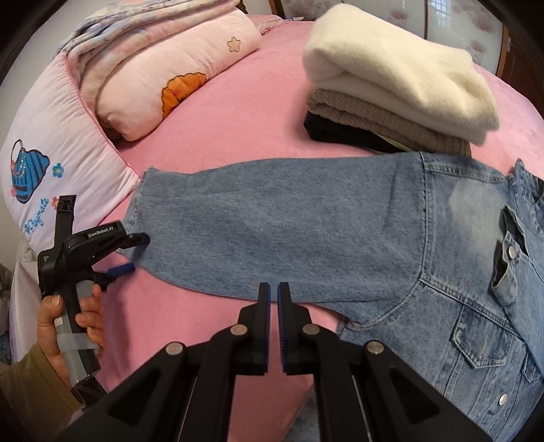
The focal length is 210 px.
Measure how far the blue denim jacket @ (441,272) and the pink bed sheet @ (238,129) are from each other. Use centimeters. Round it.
about 36 centimeters

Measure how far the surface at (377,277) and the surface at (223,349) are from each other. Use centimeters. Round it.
about 15 centimeters

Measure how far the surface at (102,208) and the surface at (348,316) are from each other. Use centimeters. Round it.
about 43 centimeters

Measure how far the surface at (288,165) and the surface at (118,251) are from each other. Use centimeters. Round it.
about 28 centimeters

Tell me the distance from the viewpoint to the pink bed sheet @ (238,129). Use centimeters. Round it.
about 32 centimeters

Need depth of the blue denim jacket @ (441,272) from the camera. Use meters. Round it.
about 0.16 meters

